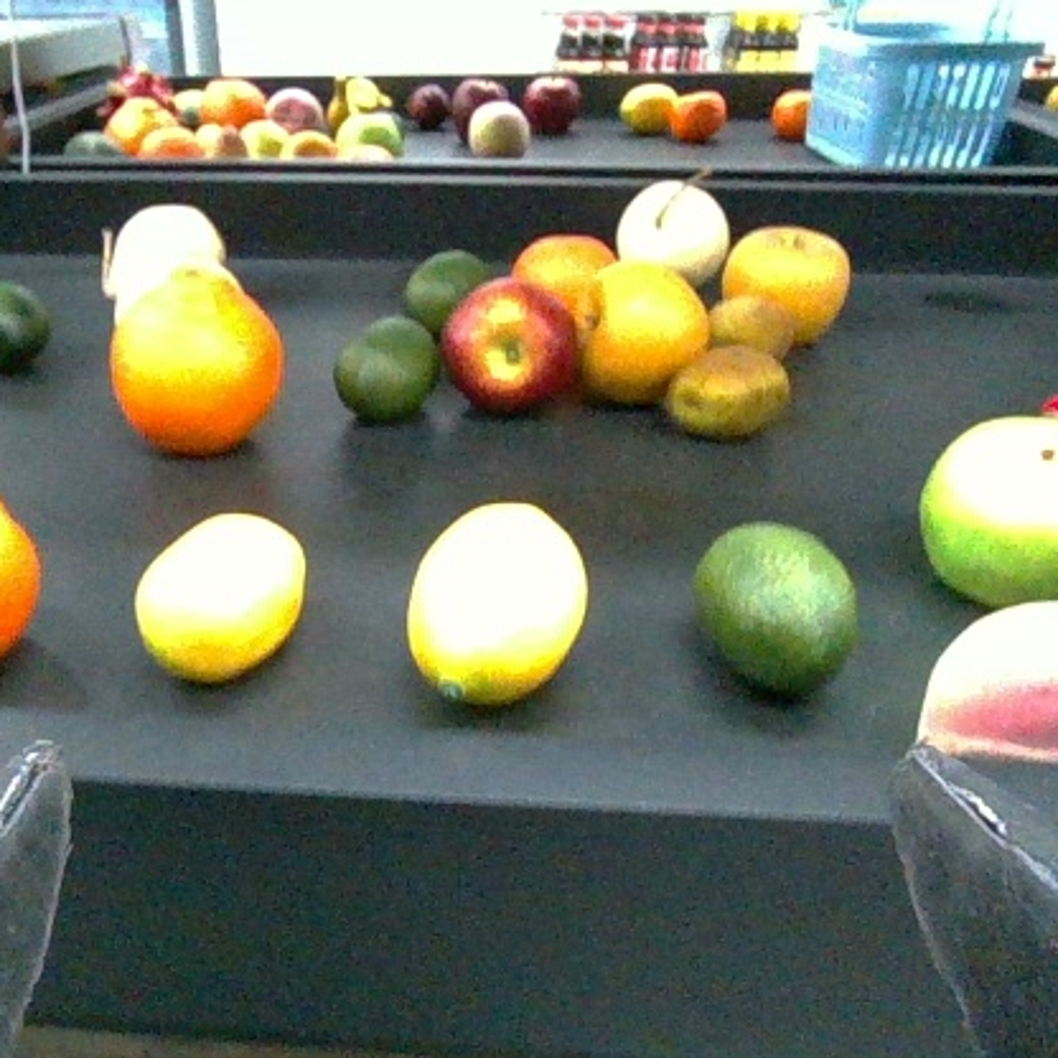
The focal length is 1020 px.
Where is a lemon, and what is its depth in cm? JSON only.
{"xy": [497, 601], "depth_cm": 36.9}
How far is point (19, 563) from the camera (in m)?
0.40
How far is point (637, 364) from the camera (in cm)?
63.3
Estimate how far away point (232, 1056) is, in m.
0.19
